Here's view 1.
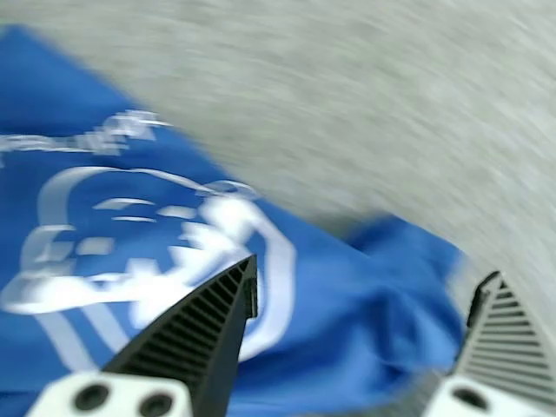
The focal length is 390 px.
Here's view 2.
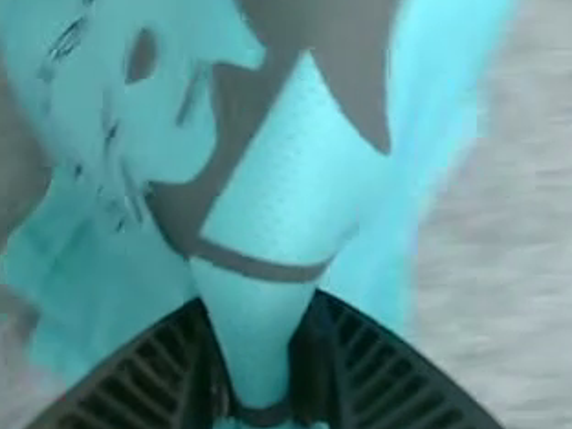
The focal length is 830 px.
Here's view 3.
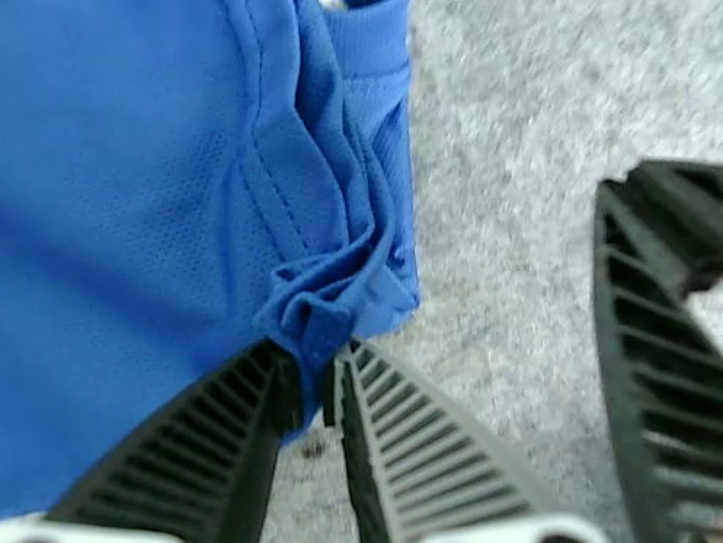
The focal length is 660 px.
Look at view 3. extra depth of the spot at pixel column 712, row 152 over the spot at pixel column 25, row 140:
0.044 m.
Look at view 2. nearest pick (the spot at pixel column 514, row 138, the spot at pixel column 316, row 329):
The spot at pixel column 316, row 329.
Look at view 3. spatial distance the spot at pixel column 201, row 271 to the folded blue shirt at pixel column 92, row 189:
0.030 m.
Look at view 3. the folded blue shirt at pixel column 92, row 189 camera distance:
0.144 m.
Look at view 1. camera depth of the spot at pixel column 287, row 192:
0.215 m.
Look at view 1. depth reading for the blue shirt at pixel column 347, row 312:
0.200 m.
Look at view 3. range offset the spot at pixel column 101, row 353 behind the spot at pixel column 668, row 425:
0.056 m.
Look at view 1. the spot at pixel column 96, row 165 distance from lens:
0.198 m.
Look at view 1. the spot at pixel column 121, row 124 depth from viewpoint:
0.200 m.
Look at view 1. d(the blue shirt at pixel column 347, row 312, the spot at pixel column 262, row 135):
0.103 m.
